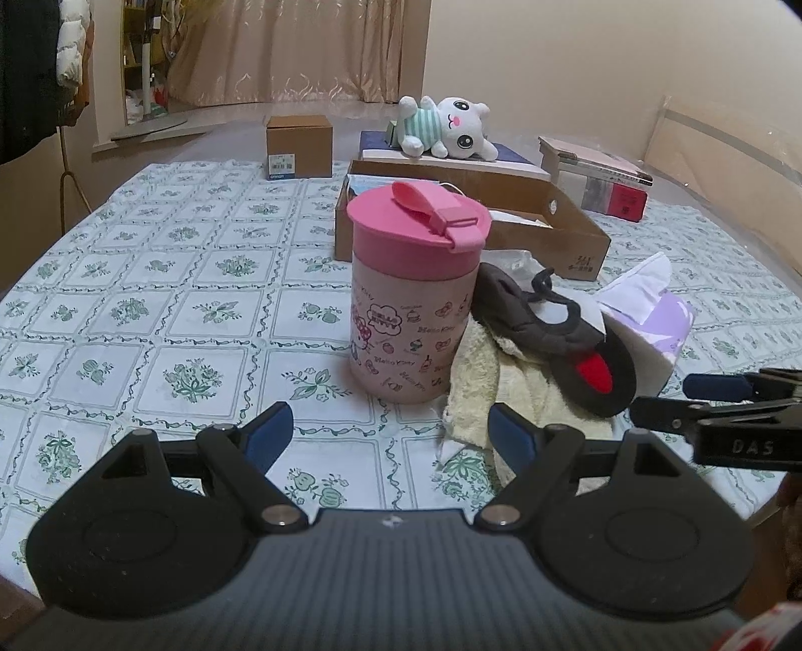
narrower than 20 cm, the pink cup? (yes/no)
yes

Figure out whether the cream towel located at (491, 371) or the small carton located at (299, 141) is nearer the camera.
the cream towel

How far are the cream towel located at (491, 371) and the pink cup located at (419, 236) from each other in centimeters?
~11.6 cm

